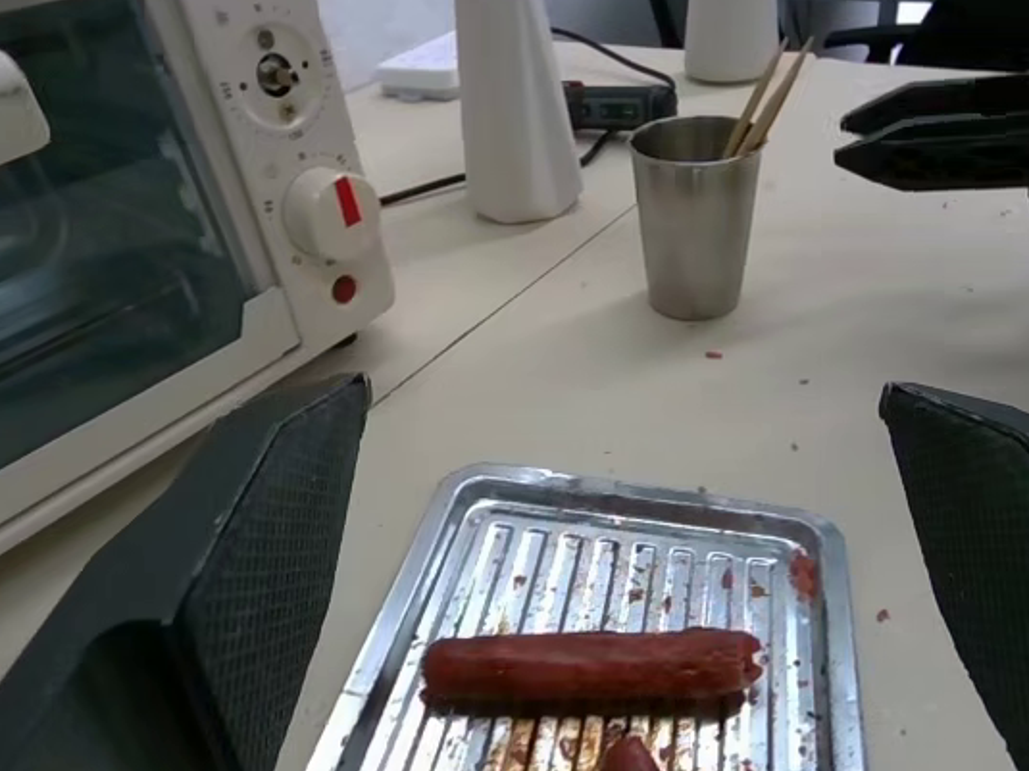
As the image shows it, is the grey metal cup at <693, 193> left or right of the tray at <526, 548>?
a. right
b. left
a.
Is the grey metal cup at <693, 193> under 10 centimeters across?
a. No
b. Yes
b.
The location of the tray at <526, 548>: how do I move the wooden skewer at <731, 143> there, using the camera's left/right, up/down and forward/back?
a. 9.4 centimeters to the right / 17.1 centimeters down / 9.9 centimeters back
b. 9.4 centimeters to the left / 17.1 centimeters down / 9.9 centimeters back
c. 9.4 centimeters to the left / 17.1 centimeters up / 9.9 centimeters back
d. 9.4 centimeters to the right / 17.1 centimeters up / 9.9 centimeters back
b.
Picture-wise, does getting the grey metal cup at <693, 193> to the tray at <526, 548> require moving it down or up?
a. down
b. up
a.
